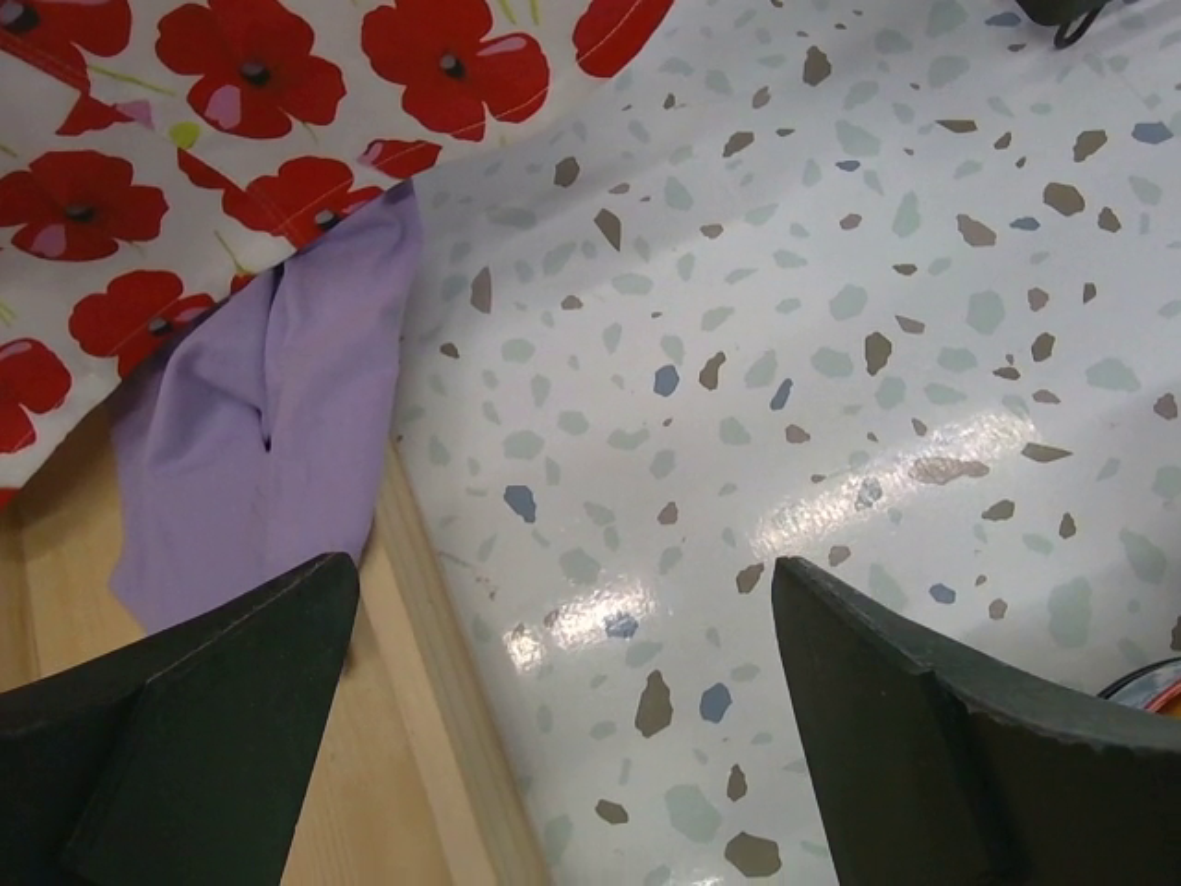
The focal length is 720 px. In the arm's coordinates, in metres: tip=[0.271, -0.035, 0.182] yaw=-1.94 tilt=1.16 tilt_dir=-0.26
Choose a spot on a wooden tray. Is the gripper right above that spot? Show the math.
Wooden tray: at (425, 737)
Where the gripper would land: (679, 623)
Gap right in the picture ≈ -0.089 m
Gap up in the picture ≈ -0.043 m
Picture right, in the arm's axes = (cos(yaw), sin(yaw)) = (cos(-1.94), sin(-1.94)) = (-0.361, -0.933)
Picture up, in the arm's axes = (-sin(yaw), cos(yaw)) = (0.933, -0.361)
Move = gap right × picture right + gap up × picture up = -0.089 × (-0.361, -0.933) + (-0.043) × (0.933, -0.361) = (-0.008, 0.099) m
Target = tip + move = (0.271, -0.035) + (-0.008, 0.099) = (0.263, 0.064) m
Distance to move = √((-0.008)² + 0.099²) = 0.099 m
Lined up (within 0.02 m)? 0.099 ≥ 0.02, so no
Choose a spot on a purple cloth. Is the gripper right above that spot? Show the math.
Purple cloth: at (277, 425)
Where the gripper would land: (679, 623)
Gap right in the picture ≈ -0.157 m
Gap up in the picture ≈ 0.080 m
Picture right, in the arm's axes = (cos(yaw), sin(yaw)) = (cos(-1.94), sin(-1.94)) = (-0.361, -0.933)
Picture up, in the arm's axes = (-sin(yaw), cos(yaw)) = (0.933, -0.361)
Move = gap right × picture right + gap up × picture up = -0.157 × (-0.361, -0.933) + 0.080 × (0.933, -0.361) = (0.131, 0.118) m
Target = tip + move = (0.271, -0.035) + (0.131, 0.118) = (0.402, 0.083) m
Distance to move = √(0.131² + 0.118²) = 0.176 m
Lined up (within 0.02 m)? 0.176 ≥ 0.02, so no
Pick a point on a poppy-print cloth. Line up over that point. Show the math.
Poppy-print cloth: at (222, 111)
Where the gripper would land: (679, 623)
Gap right in the picture ≈ -0.151 m
Gap up in the picture ≈ 0.184 m
Picture right, in the arm's axes = (cos(yaw), sin(yaw)) = (cos(-1.94), sin(-1.94)) = (-0.361, -0.933)
Picture up, in the arm's axes = (-sin(yaw), cos(yaw)) = (0.933, -0.361)
Move = gap right × picture right + gap up × picture up = -0.151 × (-0.361, -0.933) + 0.184 × (0.933, -0.361) = (0.226, 0.074) m
Target = tip + move = (0.271, -0.035) + (0.226, 0.074) = (0.497, 0.039) m
Distance to move = √(0.226² + 0.074²) = 0.238 m
Already lined up (within 0.02 m)? 0.238 ≥ 0.02, so no
